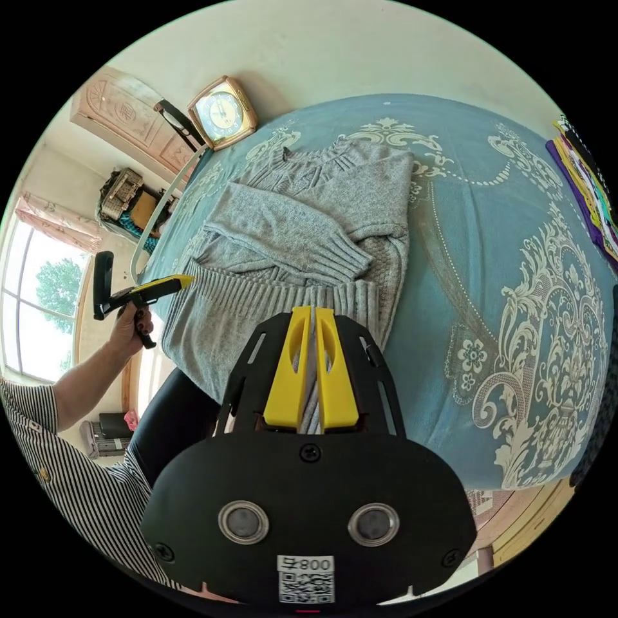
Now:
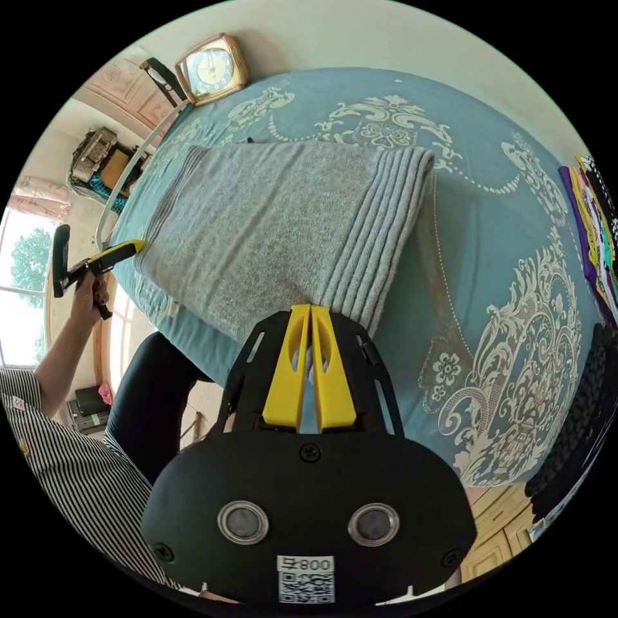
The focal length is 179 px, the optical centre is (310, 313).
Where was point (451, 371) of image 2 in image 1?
[477, 357]
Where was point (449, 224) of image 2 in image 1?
[450, 221]
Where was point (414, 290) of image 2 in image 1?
[427, 284]
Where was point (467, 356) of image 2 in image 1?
[491, 340]
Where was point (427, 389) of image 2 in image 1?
[455, 379]
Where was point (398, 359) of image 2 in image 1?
[422, 351]
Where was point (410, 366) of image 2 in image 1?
[434, 357]
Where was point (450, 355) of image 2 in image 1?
[474, 341]
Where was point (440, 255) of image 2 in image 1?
[446, 250]
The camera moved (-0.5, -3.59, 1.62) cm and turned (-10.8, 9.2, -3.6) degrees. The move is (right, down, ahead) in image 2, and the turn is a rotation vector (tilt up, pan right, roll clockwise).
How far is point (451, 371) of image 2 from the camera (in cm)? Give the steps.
Same point in image 1: (477, 357)
Lens distortion: too large to triangulate
Depth by eye: about 15.8 cm
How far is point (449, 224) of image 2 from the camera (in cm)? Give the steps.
Same point in image 1: (450, 221)
Lens distortion: too large to triangulate
Depth by eye: about 16.8 cm
